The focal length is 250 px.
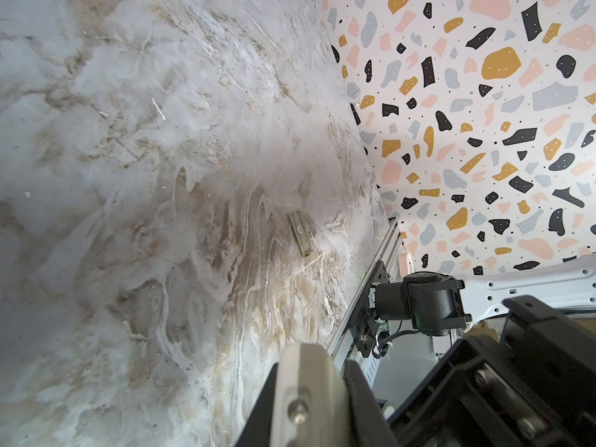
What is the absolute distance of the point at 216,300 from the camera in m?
0.23

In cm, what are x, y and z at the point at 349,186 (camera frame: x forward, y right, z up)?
(50.1, 10.4, 6.8)

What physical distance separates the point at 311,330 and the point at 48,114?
0.30 m

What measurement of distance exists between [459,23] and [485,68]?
0.10 m

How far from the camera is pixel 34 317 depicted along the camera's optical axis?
0.466 ft

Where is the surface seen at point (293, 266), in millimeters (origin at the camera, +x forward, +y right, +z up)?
(316, -5, -51)

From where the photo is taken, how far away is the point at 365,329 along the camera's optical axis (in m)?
0.41

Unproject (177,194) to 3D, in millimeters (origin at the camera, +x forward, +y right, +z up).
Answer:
(221, -101, 22)

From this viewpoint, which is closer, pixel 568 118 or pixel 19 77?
pixel 19 77

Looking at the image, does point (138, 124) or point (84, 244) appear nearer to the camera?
point (84, 244)

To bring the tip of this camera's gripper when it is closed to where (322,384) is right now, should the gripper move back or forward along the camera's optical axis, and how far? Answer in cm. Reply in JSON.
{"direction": "back", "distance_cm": 2.6}

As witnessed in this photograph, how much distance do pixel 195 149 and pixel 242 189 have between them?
0.06 m

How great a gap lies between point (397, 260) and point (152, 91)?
23.29 inches

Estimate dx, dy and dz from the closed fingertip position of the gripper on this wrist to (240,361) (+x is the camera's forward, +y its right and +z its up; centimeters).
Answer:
(13.8, -5.7, -6.4)

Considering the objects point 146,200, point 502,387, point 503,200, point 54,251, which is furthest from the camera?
point 503,200

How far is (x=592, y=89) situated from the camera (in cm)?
46.0

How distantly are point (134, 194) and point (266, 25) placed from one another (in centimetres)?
32.8

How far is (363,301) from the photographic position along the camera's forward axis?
42.4 cm

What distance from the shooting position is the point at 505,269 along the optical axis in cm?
62.3

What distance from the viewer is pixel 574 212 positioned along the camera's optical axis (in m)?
0.52

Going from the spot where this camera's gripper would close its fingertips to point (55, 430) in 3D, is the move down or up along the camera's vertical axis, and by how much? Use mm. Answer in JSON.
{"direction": "down", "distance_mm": 49}

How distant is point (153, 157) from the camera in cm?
21.2

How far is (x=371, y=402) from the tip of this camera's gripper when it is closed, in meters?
0.03

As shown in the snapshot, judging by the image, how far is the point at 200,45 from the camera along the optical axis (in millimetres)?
278

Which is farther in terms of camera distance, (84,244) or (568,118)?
(568,118)

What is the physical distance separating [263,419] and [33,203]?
178mm

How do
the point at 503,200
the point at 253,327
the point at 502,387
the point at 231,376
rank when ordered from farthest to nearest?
1. the point at 503,200
2. the point at 253,327
3. the point at 231,376
4. the point at 502,387
